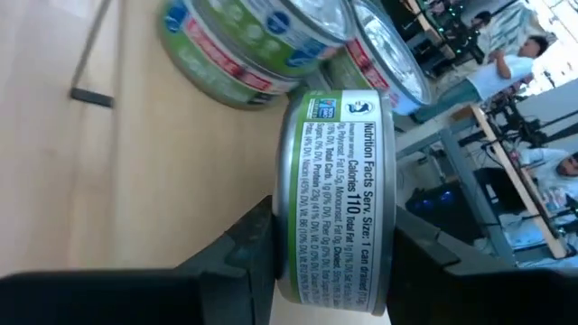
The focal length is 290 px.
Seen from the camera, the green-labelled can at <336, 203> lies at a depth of 7.9 centimetres.
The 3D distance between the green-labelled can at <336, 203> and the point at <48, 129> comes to 24.9 centimetres.
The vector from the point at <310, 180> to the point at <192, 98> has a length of 8.9 centimetres.
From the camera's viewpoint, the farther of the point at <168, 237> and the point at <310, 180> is the point at <168, 237>.
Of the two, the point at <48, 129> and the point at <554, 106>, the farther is the point at <554, 106>.
